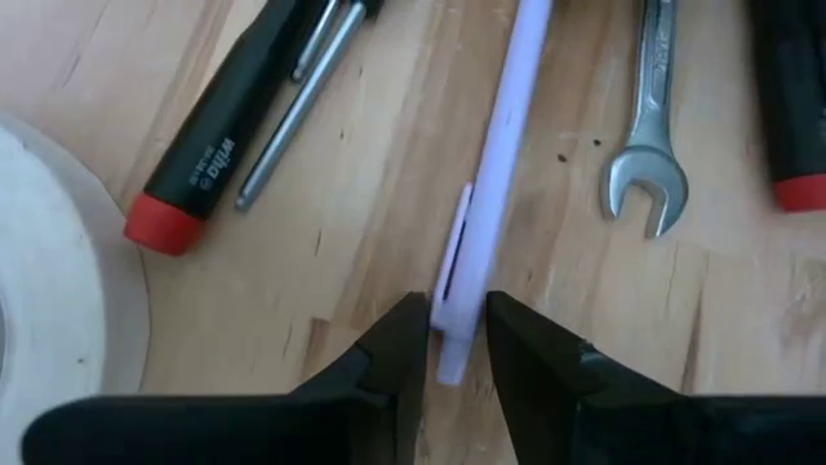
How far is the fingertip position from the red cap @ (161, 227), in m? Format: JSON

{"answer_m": 0.070}

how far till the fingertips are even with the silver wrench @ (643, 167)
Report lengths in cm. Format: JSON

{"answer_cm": 2.4}

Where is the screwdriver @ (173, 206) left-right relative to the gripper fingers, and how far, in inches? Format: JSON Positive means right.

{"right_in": -2.4}

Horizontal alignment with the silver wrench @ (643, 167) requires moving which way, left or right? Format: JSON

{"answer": "right"}

